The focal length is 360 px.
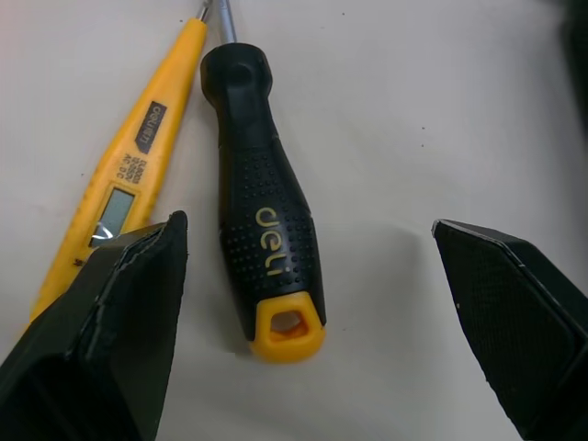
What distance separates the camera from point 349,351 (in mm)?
102

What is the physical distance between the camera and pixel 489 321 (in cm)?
7.5

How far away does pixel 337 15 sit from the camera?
0.13 m

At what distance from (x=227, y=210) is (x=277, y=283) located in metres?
0.02

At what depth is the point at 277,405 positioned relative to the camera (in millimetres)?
100

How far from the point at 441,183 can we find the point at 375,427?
7.6 centimetres

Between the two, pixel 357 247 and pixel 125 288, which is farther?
pixel 357 247

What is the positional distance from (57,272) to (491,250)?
0.354ft

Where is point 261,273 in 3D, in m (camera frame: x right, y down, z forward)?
(-0.008, 0.014, 0.093)

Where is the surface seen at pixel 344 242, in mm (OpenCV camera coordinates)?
(15, 7, 109)

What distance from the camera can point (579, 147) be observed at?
0.12 meters

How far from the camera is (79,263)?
0.10 meters

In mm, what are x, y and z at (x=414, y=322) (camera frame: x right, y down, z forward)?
(35, 30, 103)

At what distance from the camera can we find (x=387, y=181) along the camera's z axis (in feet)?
0.38

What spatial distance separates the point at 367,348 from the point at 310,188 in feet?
0.16

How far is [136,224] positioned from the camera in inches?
4.05

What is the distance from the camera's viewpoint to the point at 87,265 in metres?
0.06

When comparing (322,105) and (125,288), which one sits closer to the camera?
(125,288)

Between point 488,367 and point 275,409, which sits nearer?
point 488,367

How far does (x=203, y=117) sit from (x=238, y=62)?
2.0 cm
